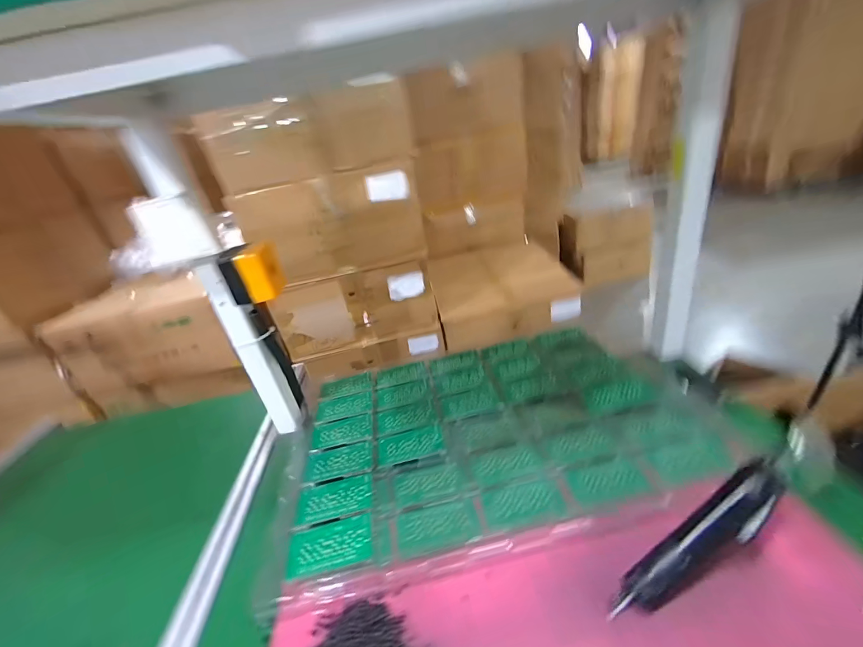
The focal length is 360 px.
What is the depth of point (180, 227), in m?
0.48
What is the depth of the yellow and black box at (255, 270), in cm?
57.9
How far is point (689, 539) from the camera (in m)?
0.36
